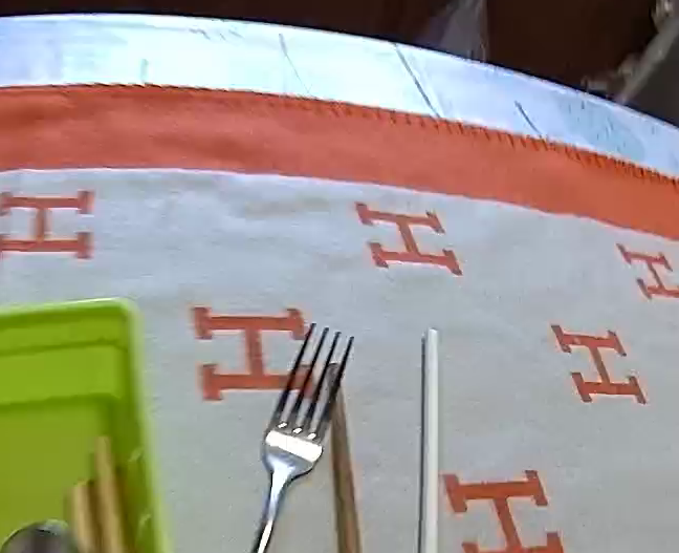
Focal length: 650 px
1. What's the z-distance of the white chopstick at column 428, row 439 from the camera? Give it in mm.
251 millimeters
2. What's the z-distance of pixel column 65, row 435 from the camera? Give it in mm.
208 millimeters
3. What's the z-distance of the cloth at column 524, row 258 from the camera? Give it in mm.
347 millimeters
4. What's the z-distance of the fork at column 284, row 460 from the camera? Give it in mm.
228 millimeters
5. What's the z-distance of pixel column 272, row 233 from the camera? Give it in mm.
303 millimeters
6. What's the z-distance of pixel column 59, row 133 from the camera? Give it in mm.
315 millimeters
